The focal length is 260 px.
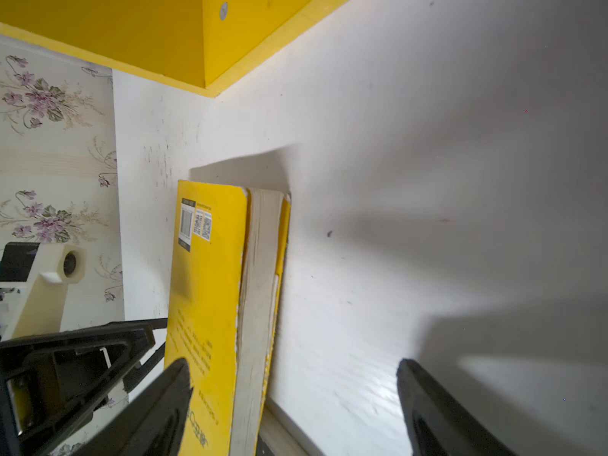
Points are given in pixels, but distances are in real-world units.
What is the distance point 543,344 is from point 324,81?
126mm

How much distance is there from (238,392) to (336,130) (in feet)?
0.47

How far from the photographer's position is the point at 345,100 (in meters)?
0.12

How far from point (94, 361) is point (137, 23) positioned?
21.3cm

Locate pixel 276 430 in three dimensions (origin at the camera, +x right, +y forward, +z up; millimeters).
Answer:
(-17, 159, -118)

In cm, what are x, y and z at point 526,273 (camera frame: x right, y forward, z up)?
(6.6, 8.0, -1.3)

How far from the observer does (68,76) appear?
0.47 m

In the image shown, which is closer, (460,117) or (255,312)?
(460,117)

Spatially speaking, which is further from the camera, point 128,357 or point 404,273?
point 128,357

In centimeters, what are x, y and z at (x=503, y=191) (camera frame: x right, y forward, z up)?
(6.2, 8.3, 1.1)

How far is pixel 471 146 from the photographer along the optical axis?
88mm

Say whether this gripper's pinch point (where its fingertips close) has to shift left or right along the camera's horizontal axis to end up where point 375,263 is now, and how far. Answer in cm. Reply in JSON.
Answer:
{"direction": "right", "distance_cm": 3.7}

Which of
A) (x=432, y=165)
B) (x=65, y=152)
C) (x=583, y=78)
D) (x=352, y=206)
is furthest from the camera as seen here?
(x=65, y=152)

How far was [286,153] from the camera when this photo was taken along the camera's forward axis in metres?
0.15

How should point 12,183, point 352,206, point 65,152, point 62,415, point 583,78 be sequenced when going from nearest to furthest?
1. point 583,78
2. point 352,206
3. point 62,415
4. point 12,183
5. point 65,152

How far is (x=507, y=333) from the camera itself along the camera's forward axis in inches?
3.31

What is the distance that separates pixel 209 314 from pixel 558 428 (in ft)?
0.54

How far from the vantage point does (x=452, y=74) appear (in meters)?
0.09

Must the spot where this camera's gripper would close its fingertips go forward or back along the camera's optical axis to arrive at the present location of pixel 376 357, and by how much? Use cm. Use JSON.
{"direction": "forward", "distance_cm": 2.2}

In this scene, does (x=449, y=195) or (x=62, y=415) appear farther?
(x=62, y=415)

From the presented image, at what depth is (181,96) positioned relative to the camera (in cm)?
25.0

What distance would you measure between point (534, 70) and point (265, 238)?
0.12 m

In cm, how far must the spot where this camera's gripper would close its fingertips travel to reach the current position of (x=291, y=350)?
6.4

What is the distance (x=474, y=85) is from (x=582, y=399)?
90mm

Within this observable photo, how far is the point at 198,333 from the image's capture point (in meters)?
0.18

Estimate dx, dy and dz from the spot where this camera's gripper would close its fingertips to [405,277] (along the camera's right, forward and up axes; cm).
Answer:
(4.6, 1.1, 3.1)

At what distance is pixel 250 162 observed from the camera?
0.573 ft
